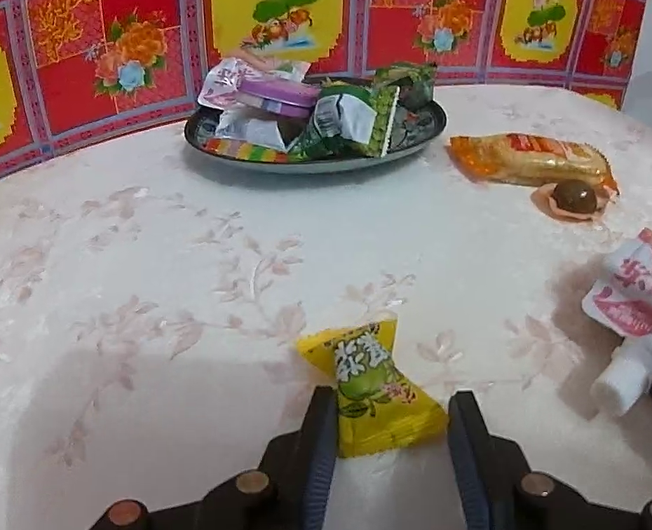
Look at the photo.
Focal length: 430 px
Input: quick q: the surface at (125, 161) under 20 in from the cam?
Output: yes
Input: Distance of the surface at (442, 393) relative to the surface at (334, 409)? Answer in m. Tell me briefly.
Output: The distance from the surface at (334, 409) to the surface at (442, 393) is 0.042 m.
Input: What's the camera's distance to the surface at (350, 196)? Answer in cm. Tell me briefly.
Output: The range from the camera to the surface at (350, 196) is 22.7 cm.
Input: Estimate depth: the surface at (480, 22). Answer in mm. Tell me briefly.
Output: The z-distance from the camera to the surface at (480, 22) is 377 mm.
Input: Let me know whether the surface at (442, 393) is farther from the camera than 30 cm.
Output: no
